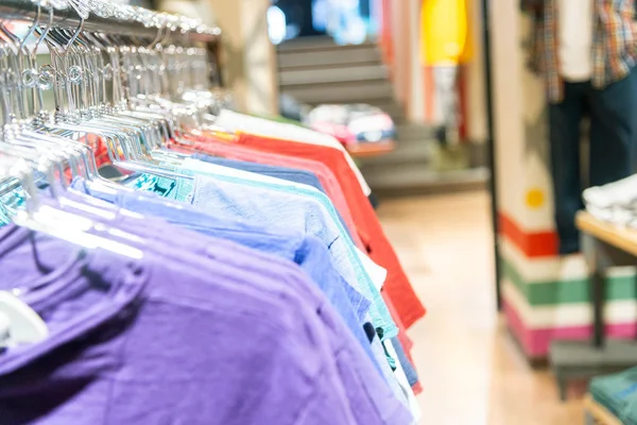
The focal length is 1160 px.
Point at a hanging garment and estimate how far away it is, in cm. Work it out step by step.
Position in the image: (361, 219)
Opposite edges: (246, 134), (423, 315)
Span in the image = √((423 - 246)² + (315 - 134)²) = 253 px
Physical span ≈ 42.7 cm
Depth = focal length × physical span / span in the image = 1160 × 42.7 / 253 = 195.8 cm
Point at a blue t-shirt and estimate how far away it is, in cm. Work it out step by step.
Position in the image: (253, 240)
Opposite edges: (76, 179), (369, 304)
Span in the image = √((369 - 76)² + (304 - 179)²) = 319 px
Physical span ≈ 43.2 cm
Depth = focal length × physical span / span in the image = 1160 × 43.2 / 319 = 157.1 cm
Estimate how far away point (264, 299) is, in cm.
145.9
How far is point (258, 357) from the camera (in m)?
1.45
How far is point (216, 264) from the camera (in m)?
1.48
